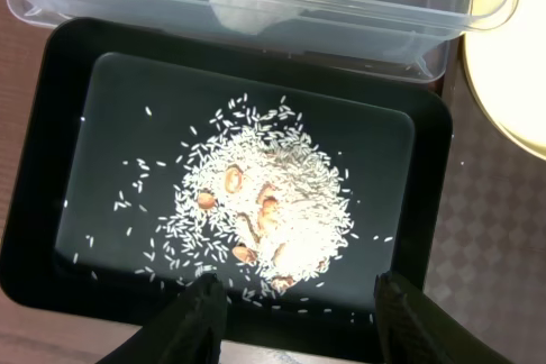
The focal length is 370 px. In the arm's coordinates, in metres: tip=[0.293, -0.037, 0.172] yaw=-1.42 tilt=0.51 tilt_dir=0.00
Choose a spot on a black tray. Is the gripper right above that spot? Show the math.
Black tray: at (109, 60)
Where the gripper would land: (274, 219)
Gap right in the picture ≈ -0.123 m
Gap up in the picture ≈ 0.116 m
Picture right, in the arm's axes = (cos(yaw), sin(yaw)) = (cos(-1.42), sin(-1.42)) = (0.150, -0.989)
Picture up, in the arm's axes = (-sin(yaw), cos(yaw)) = (0.989, 0.150)
Move = gap right × picture right + gap up × picture up = -0.123 × (0.150, -0.989) + 0.116 × (0.989, 0.150) = (0.096, 0.139) m
Goal = tip + move = (0.293, -0.037) + (0.096, 0.139) = (0.389, 0.102) m
Distance to move = √(0.096² + 0.139²) = 0.169 m
Lined up (within 0.02 m)? 0.169 ≥ 0.02, so no
